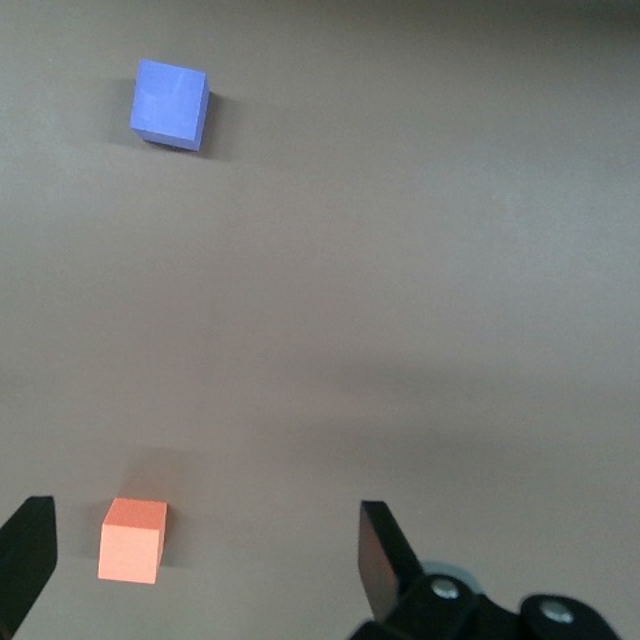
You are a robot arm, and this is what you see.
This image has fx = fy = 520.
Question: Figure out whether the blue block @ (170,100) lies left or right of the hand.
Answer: Left.

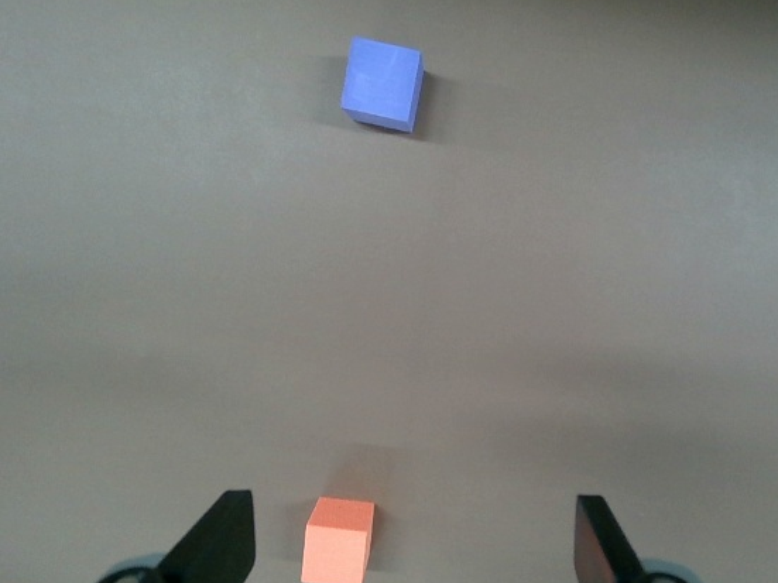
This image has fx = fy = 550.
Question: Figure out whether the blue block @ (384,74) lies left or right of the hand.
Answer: Left.

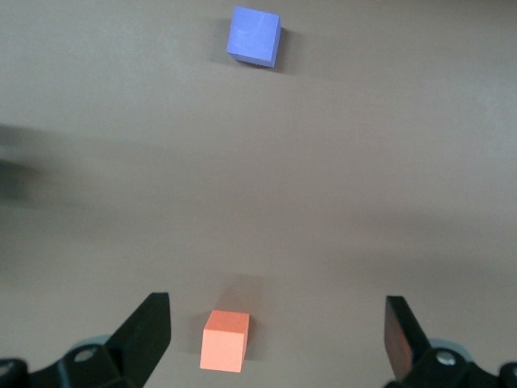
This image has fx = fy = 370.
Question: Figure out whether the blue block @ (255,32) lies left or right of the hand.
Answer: Left.

